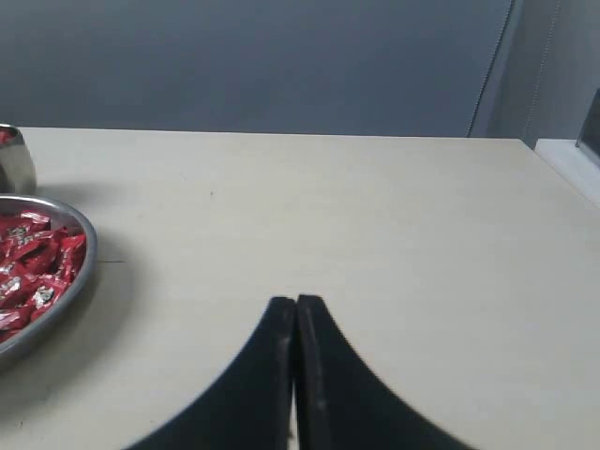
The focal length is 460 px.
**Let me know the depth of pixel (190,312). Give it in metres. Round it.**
0.37 m

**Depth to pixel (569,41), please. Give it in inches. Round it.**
30 in

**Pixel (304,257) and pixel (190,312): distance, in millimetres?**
120 mm

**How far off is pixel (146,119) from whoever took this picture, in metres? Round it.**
0.89 m

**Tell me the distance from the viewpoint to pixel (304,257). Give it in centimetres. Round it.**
44 cm

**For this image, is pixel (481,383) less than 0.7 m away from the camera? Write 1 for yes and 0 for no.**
1

